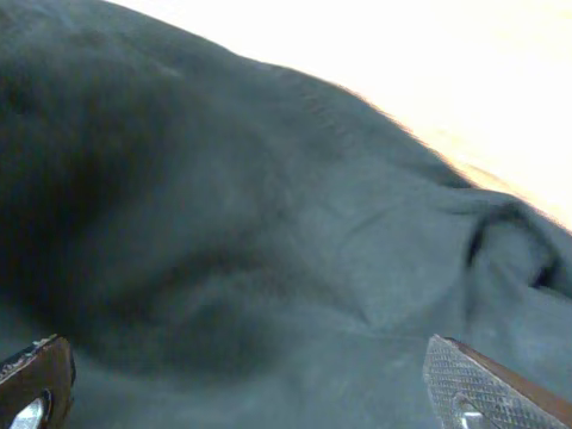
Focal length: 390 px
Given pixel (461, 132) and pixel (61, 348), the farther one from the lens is pixel (461, 132).
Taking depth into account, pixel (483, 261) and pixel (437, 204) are 40 mm apart.
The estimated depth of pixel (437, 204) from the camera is 233 mm.
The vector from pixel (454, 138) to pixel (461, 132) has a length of 6 mm.
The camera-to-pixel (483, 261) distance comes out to 225 mm.
